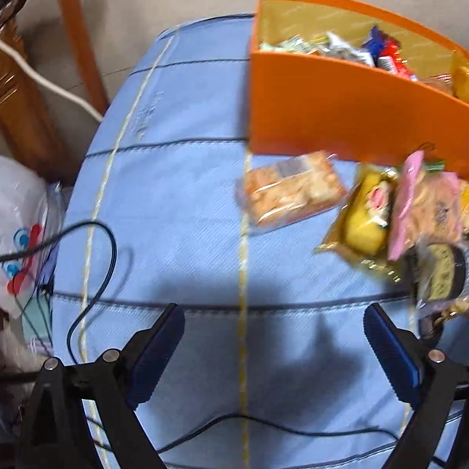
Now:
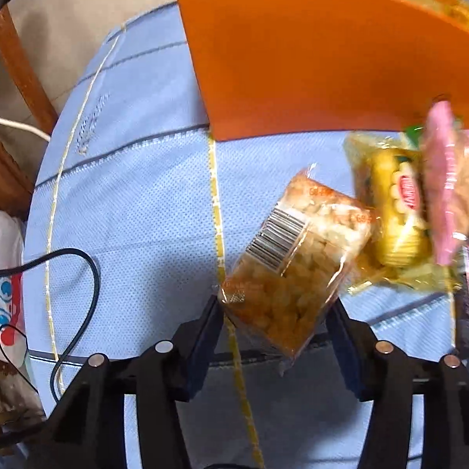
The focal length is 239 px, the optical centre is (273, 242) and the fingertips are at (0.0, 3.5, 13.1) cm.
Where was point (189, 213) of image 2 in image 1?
[224, 202]
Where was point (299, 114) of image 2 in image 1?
[319, 144]
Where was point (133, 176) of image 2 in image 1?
[182, 166]
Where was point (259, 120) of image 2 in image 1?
[287, 143]
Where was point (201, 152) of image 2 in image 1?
[240, 160]
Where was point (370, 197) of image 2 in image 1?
[355, 198]
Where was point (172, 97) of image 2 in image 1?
[220, 108]
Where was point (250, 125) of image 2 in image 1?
[280, 146]
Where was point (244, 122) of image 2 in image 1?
[276, 143]
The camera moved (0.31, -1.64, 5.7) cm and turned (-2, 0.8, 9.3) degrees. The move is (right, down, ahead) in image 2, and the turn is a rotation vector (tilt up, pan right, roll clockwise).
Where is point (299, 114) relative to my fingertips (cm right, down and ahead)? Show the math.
In image 1: (319, 144)
Lens distortion: too large to triangulate
Depth by eye ≈ 14.3 cm
Right of the camera ≈ 1.7 cm
Down from the camera ≈ -8.6 cm
Offset = (right, down, depth) - fingertips = (1.7, -8.6, 14.3) - (0.0, 3.5, 13.1) = (1.7, -12.1, 1.2) cm
Between the fingers? no
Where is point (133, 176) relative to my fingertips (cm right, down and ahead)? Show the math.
In image 1: (182, 166)
Lens distortion: too large to triangulate
Depth by eye ≈ 15.3 cm
Right of the camera ≈ -10.6 cm
Down from the camera ≈ -5.0 cm
Offset = (right, down, depth) - fingertips = (-10.6, -5.0, 15.3) - (0.0, 3.5, 13.1) = (-10.6, -8.5, 2.2) cm
Between the fingers? no
